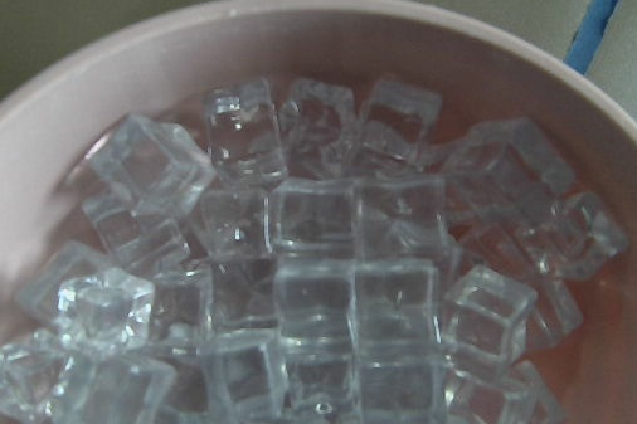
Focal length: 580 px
- Is the gripper opening of 5 centimeters too narrow to fit around the ice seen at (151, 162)?
= no
- Given the location of the ice seen at (151, 162), what camera-frame translation (left/right, up/down, forward/back) would bring the pink bowl seen at (636, 378) to it? (Unit: cm)
= 14 to the left, 6 up, 1 back
